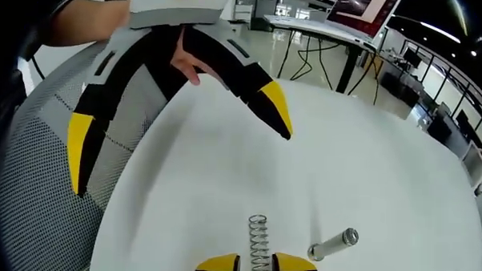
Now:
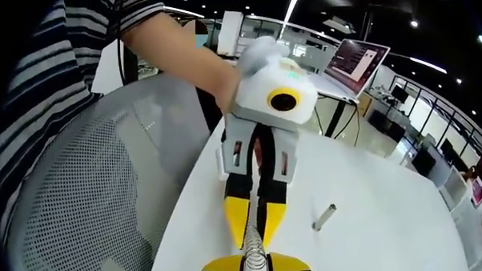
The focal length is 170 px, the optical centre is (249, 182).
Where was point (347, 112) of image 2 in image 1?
[357, 72]
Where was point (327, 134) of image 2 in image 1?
[338, 90]
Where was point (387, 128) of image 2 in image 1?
[400, 92]
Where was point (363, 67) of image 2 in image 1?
[376, 7]
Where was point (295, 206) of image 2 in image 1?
[280, 211]
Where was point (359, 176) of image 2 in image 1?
[386, 148]
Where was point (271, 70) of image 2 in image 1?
out of view
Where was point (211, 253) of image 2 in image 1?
out of view
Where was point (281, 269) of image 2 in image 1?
on the gripper
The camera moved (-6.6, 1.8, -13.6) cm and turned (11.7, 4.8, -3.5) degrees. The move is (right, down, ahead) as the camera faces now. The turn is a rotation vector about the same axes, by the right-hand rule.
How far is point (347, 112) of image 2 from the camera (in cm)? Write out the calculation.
Same point in image 1: (357, 72)
Lens distortion: too large to triangulate
Depth by eye ≈ 340.2 cm
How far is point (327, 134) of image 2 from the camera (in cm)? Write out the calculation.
Same point in image 1: (338, 90)
Lens distortion: too large to triangulate
Depth by eye ≈ 76.2 cm
